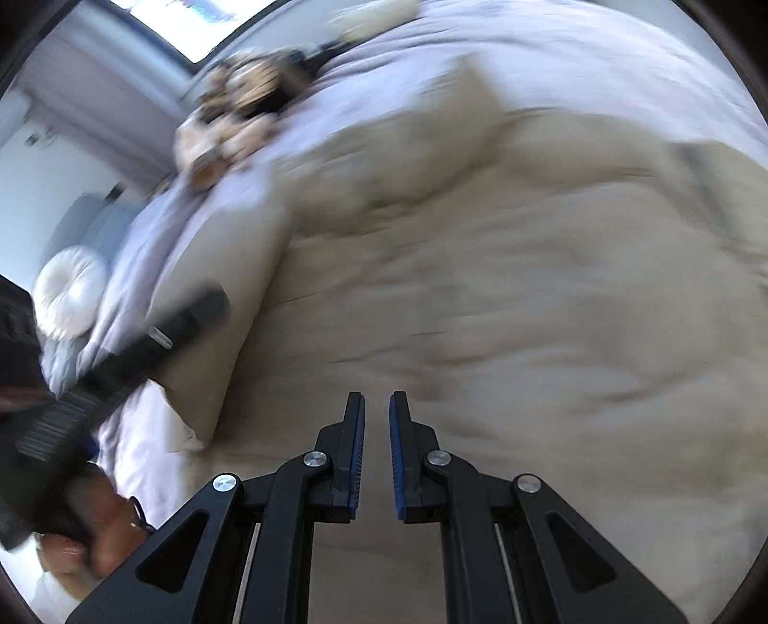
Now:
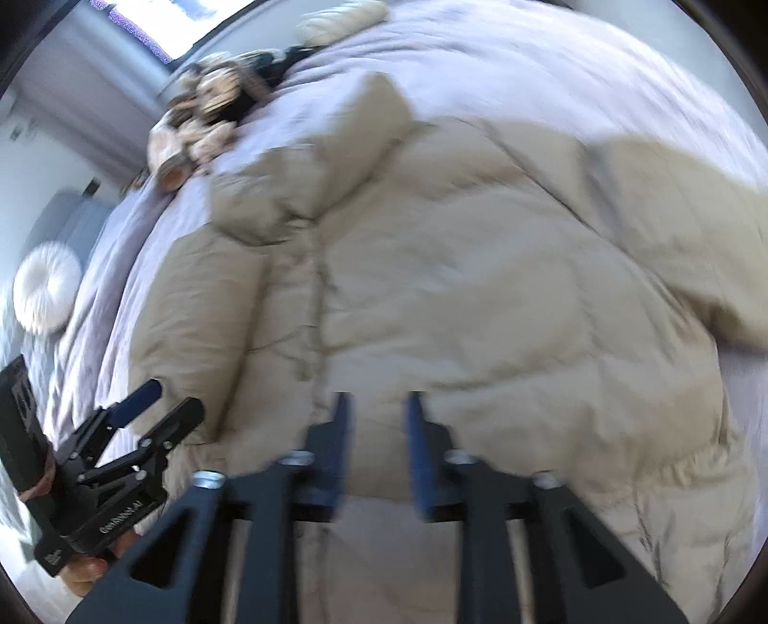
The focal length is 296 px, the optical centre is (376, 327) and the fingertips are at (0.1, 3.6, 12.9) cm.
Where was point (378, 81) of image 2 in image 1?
[468, 60]
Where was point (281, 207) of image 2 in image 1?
[363, 193]
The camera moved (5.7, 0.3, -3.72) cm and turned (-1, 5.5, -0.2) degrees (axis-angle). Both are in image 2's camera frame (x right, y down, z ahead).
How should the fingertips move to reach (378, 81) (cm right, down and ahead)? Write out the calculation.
Match in image 1: (468, 60)
Lens distortion: too large to triangulate
Depth by eye ≈ 19.7 cm
Right of the camera ≈ 0.2 cm
Down from the camera ≈ -22.0 cm
Offset = (right, down, depth) − fingertips = (0.2, -22.0, 19.7) − (0.1, 3.6, 12.9) = (0.1, -25.6, 6.8) cm
Would closing now pinch that exact spot? no
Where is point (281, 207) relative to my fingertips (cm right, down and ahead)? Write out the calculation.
Match in image 1: (363, 193)
Lens distortion: too large to triangulate
Depth by eye ≈ 23.9 cm
Right of the camera ≈ -8.5 cm
Down from the camera ≈ -10.7 cm
Offset = (right, down, depth) − fingertips = (-8.5, -10.7, 23.9) − (0.1, 3.6, 12.9) = (-8.6, -14.3, 11.0) cm
Would closing now pinch that exact spot? no
